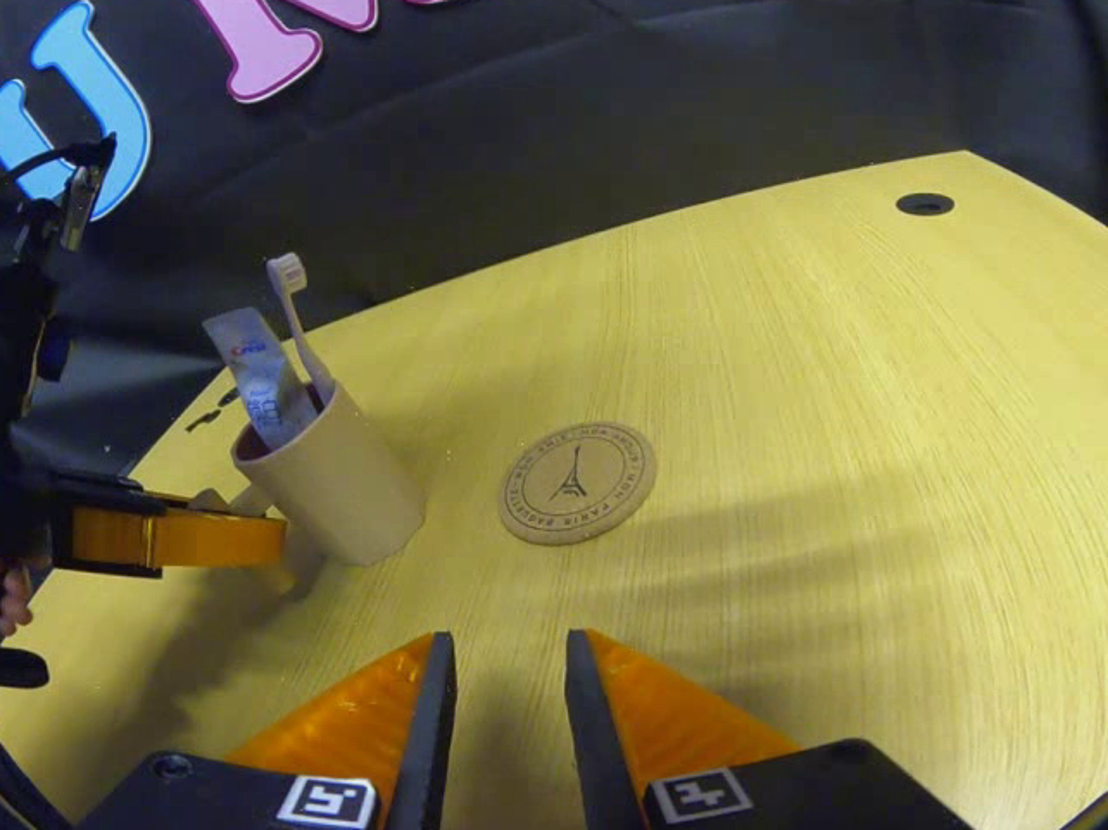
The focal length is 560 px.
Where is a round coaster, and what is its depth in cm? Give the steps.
Position in the image: (584, 475)
Edge pixels: (498, 509), (652, 458)
Size in pixels = √((652 − 498)² + (509 − 458)²) = 162 px
Actual size ≈ 8.6 cm
Depth = focal length × actual size / size in pixels = 560 × 8.6 / 162 = 29.7 cm
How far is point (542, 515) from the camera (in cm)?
27.2
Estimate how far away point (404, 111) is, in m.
0.476
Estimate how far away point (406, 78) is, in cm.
44.9
